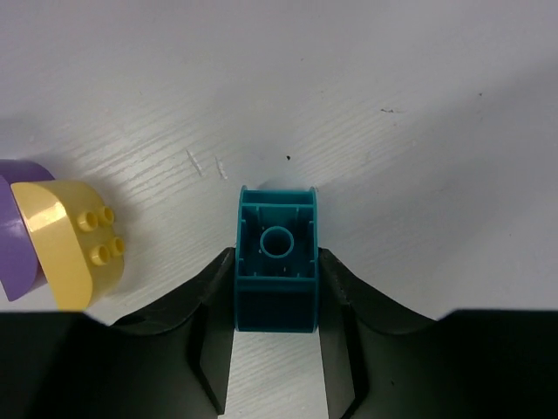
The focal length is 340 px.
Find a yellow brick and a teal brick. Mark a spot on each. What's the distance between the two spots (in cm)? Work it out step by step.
Yellow brick: at (65, 249), depth ≈ 14.2 cm
Teal brick: at (277, 263), depth ≈ 13.3 cm
Gap in the image plane ≈ 8.9 cm
Depth gap = 14.2 - 13.3 = 0.9 cm
Straight-line distance = √(gap in the image plane² + depth gap²) = √(8.9² + 0.9²) = 8.9 cm
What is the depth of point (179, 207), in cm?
17.2
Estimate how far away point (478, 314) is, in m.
0.033
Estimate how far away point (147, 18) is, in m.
0.161
